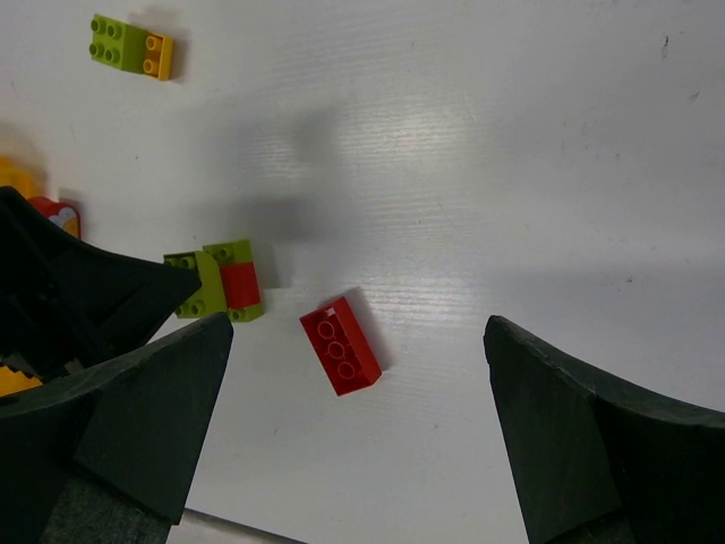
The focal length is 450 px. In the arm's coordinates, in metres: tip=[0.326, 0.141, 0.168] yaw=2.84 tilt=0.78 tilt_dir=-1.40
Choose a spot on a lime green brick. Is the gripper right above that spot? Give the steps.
Lime green brick: pixel (119, 42)
Going straight down, the gripper lands at: (463, 256)
Offset right in the picture: about -0.239 m
Offset up in the picture: about 0.145 m
Picture right, in the arm's axes = (cos(yaw), sin(yaw)) = (cos(2.84), sin(2.84)) = (-0.955, 0.297)
Picture up, in the arm's axes = (-sin(yaw), cos(yaw)) = (-0.297, -0.955)
Move = offset right * picture right + offset up * picture up = -0.239 * (-0.955, 0.297) + 0.145 * (-0.297, -0.955) = (0.185, -0.209) m
Target = tip + move = (0.326, 0.141) + (0.185, -0.209) = (0.511, -0.068) m
Distance to move = sqrt(0.185^2 + (-0.209)^2) = 0.279 m
Lined up (within 0.02 m)? 0.279 >= 0.02, so no
